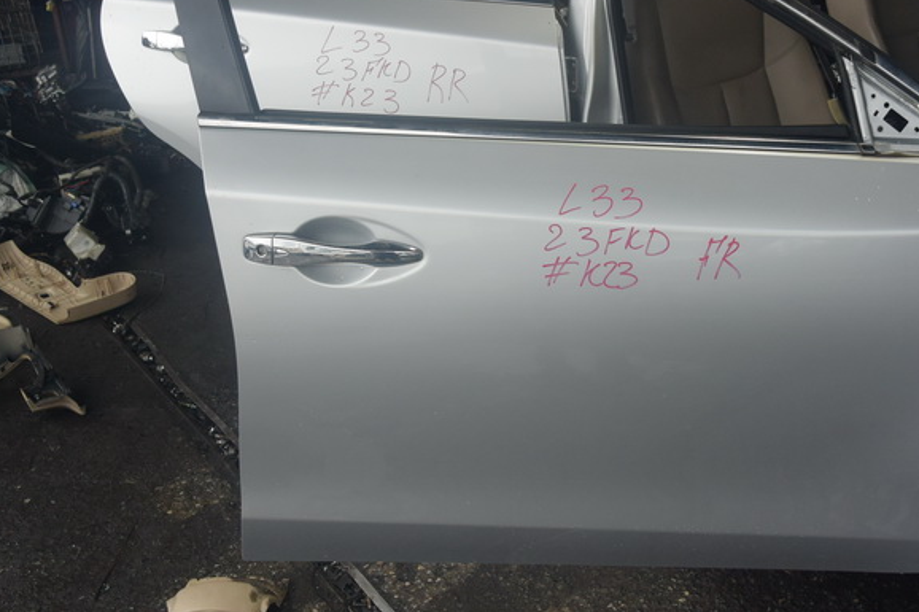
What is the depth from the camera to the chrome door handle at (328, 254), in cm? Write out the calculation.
Edges: (243, 250), (422, 251)
Actual size across the view ≈ 23.5 cm
Size in the image = √((422 − 243)² + (251 − 250)²) = 179 px
Focal length ≈ 1130 px
Distance = focal length × actual size / size in the image = 1130 × 23.5 / 179 = 148.4 cm
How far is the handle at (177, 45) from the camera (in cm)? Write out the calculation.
Edges: (141, 43), (247, 43)
Actual size across the view ≈ 22.5 cm
Size in the image = 247 − 141 = 106 px
Distance = focal length × actual size / size in the image = 1130 × 22.5 / 106 = 239.9 cm
